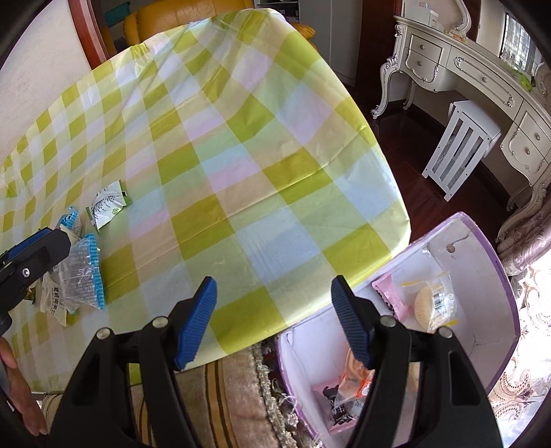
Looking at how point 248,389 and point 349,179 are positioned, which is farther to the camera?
point 349,179

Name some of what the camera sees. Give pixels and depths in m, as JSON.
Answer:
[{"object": "pink packet", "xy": [389, 296], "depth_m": 0.256}, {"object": "round cake", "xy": [430, 303], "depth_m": 0.227}, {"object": "striped rug", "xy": [227, 403], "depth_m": 0.118}]

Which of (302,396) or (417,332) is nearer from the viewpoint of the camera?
(417,332)

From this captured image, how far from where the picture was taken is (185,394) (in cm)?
12.1

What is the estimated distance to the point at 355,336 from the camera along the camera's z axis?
7.6cm

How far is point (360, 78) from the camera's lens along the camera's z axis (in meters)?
1.20

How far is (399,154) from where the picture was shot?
106.6 centimetres

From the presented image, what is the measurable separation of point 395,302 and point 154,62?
0.68 meters

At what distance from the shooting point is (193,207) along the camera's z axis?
21.3 cm

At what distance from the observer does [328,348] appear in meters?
0.26

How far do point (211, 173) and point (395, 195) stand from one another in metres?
0.20

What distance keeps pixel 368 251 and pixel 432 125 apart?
172.4cm

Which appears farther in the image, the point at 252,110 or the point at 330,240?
the point at 252,110

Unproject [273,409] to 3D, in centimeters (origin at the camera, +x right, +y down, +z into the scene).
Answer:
(-0.1, 14.6, 12.4)

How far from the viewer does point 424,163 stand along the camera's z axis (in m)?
1.02

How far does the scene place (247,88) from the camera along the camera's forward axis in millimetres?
247

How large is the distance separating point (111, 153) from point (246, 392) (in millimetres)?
420

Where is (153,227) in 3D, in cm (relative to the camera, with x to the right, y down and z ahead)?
(-13.4, 0.1, 20.6)
